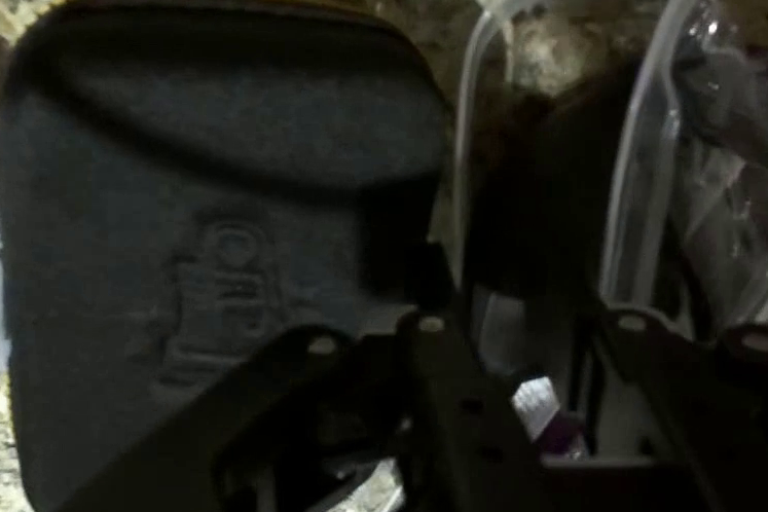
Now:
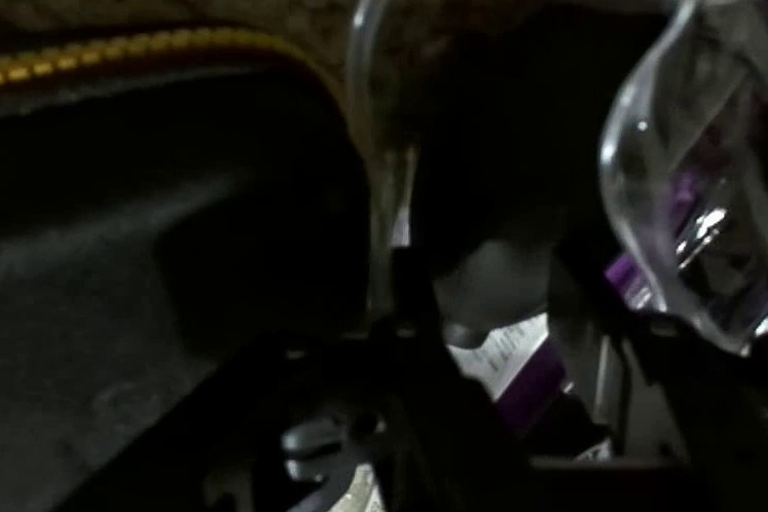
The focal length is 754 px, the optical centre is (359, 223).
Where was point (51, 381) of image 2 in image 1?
[179, 199]
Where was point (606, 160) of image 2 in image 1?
[631, 147]
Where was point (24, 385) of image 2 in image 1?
[160, 193]
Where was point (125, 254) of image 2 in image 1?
[259, 101]
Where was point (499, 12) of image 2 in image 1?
[564, 83]
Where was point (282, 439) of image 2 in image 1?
on the gripper
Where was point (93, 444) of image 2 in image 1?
[190, 278]
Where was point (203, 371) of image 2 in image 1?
[287, 235]
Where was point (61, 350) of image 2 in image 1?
[194, 170]
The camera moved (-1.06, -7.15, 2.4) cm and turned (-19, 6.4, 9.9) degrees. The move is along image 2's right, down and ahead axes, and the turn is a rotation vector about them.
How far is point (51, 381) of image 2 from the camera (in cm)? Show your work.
In image 1: (179, 199)
Lens distortion: small
Corrected for the turn = (179, 199) rotated by (19, -6.4, -9.9) degrees = (48, -25)
Parallax in y = -25 − 381 = -406 px
Pixels from centre = -25 − 223 = -248 px
Depth = (focal length × move down − pixels from centre × move ahead) ÷ parallax = (754 × (-7.15) − (-248) × 2.4) ÷ (-406) = (-5391.1 − (-595.2)) ÷ (-406) = -4795.9 ÷ (-406) = 11.8 cm
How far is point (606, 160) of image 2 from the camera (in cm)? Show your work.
In image 1: (631, 147)
Lens distortion: small
Corrected for the turn = (631, 147) rotated by (19, -6.4, -9.9) degrees = (521, -160)
Parallax in y = -160 − 160 = -320 px
Pixels from centre = -160 − 223 = -383 px
Depth = (focal length × move down − pixels from centre × move ahead) ÷ parallax = (754 × (-7.15) − (-383) × 2.4) ÷ (-320) = (-5391.1 − (-919.2)) ÷ (-320) = -4471.9 ÷ (-320) = 14.0 cm
